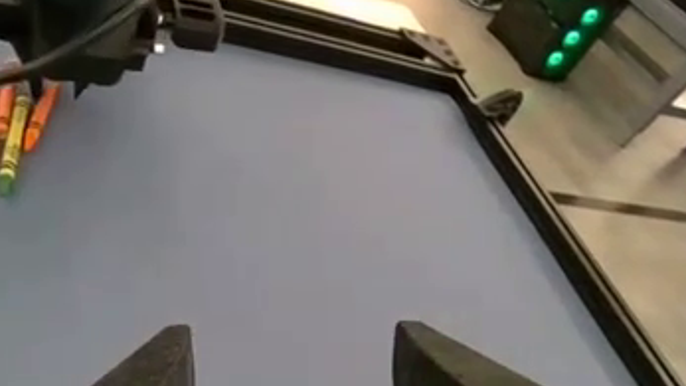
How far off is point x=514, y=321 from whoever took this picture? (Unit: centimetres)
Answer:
47.4
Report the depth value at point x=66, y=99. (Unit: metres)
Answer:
0.418
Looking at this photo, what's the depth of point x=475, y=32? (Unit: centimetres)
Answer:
354.4
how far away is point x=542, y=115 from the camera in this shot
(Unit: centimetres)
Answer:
317.9
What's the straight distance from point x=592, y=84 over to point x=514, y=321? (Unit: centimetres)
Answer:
345.4
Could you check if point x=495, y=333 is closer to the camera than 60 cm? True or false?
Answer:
true
